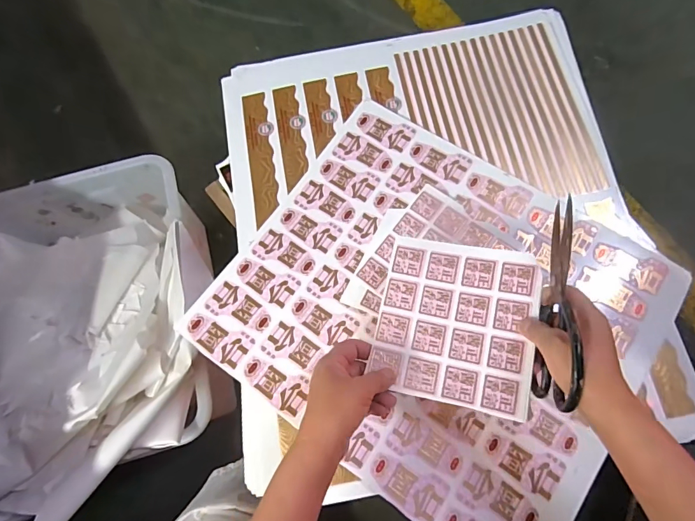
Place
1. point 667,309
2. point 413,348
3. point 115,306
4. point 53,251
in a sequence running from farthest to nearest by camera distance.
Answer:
point 53,251, point 115,306, point 667,309, point 413,348

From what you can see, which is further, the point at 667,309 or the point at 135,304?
the point at 135,304

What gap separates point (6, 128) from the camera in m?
1.226

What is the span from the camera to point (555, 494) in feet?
1.456

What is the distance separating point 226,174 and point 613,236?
542 millimetres

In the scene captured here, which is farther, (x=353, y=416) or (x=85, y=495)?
(x=85, y=495)

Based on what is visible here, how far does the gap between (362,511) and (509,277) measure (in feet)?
2.330

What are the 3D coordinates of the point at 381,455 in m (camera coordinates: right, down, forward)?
(0.040, 0.222, 0.465)

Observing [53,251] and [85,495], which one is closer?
[85,495]

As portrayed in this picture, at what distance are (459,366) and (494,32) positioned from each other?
527 mm

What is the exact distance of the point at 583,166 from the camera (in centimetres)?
55.1

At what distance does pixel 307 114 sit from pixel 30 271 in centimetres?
64.2

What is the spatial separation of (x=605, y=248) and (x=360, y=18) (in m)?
1.119

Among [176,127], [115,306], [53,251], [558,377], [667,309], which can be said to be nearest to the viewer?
[558,377]

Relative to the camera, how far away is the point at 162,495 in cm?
83.6

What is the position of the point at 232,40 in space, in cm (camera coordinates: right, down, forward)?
(-36.5, -70.4, 131.9)

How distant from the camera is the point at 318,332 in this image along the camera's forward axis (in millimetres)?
516

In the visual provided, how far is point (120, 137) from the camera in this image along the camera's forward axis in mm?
1216

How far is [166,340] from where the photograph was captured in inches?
27.42

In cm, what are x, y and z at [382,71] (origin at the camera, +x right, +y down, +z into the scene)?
(5.5, -29.3, 63.3)

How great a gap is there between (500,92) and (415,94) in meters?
0.127

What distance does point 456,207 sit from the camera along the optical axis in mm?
553

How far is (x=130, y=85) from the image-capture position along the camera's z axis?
49.45 inches
